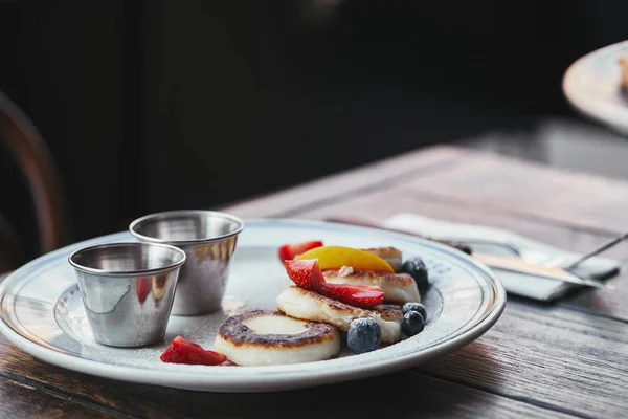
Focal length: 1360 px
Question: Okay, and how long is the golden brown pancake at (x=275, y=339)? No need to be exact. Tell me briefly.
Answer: Approximately 6 cm.

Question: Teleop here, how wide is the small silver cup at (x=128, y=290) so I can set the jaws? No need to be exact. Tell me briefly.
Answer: Best guess: 5 cm.

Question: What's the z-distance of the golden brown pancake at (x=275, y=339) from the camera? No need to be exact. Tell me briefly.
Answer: 68 cm from the camera.

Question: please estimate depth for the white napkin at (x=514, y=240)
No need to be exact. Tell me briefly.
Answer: Maybe 91 cm.

